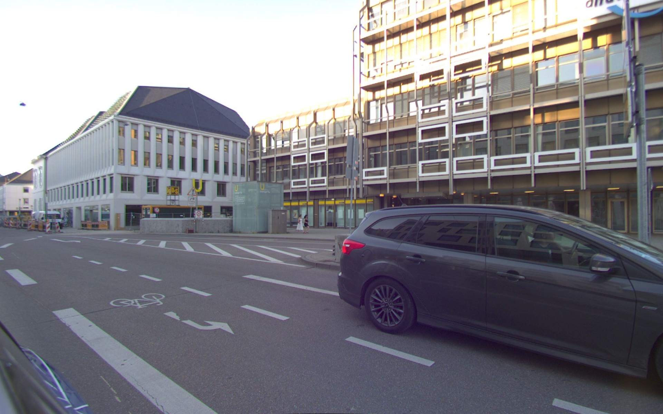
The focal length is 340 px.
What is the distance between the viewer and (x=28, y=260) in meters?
11.0

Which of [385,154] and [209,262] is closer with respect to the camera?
[209,262]

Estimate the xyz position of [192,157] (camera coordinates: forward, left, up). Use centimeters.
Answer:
(4781, 1859, 648)

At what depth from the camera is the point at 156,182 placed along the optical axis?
145 ft

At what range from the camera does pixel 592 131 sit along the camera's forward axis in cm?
2434

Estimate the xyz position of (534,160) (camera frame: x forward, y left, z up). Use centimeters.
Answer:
(2126, -1282, 271)

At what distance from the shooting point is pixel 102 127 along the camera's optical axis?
43.4m

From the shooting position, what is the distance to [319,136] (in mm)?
36494

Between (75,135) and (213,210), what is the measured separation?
31.0 m

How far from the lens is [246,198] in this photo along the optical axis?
28.1 metres

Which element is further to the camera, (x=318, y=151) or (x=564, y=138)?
(x=318, y=151)

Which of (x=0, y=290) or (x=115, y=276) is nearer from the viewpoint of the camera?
(x=0, y=290)

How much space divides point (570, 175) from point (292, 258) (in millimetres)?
19355

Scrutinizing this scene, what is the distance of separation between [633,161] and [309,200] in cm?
2523

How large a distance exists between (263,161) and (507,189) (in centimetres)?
2971

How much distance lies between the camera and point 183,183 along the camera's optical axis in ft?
153

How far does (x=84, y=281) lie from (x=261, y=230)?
20209 mm

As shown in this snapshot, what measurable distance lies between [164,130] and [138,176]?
6.83m

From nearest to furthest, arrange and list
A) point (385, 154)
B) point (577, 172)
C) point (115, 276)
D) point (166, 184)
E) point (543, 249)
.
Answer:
point (543, 249)
point (115, 276)
point (577, 172)
point (385, 154)
point (166, 184)

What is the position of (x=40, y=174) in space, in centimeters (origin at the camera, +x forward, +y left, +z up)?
(6851, 5684, 610)

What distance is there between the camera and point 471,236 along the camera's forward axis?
3554mm

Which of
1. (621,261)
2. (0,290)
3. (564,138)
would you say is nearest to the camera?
(621,261)

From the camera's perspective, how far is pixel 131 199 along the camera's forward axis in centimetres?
4169
